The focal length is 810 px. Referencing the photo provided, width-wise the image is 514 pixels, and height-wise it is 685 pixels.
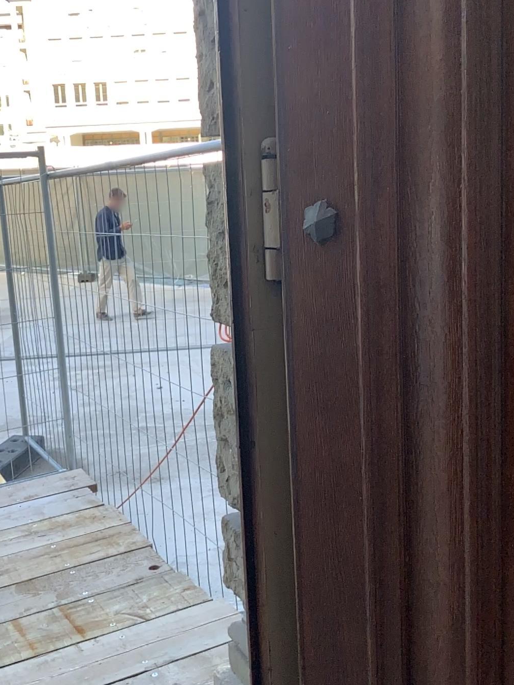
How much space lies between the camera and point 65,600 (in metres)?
3.14

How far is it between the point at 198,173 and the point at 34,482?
230 cm

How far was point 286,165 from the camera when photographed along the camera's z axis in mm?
1241

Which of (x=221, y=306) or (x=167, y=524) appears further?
(x=167, y=524)

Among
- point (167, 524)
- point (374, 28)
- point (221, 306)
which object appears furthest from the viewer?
point (167, 524)

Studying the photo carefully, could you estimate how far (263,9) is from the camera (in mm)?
1244

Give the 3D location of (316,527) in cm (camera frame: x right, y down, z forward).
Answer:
(10, 30, 135)

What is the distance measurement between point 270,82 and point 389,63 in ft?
0.70

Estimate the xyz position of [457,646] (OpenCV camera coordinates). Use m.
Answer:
(0.29, 0.44, 1.20)

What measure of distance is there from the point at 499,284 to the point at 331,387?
1.04 feet

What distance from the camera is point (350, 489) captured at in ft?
4.21

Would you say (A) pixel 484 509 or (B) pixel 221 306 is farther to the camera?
(B) pixel 221 306

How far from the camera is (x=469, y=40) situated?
102 cm

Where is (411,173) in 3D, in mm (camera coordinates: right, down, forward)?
(216, -236, 1131)

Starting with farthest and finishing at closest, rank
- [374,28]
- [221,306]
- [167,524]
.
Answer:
[167,524] > [221,306] > [374,28]

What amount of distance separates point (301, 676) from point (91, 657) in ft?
4.80

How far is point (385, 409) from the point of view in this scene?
48.3 inches

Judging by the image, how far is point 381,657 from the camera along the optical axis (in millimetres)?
1311

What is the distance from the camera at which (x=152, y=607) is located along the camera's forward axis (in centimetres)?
306

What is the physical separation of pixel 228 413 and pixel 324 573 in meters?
0.31

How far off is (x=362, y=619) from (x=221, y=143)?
2.64 ft

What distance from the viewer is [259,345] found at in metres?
1.36

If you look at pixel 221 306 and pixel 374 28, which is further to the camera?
pixel 221 306
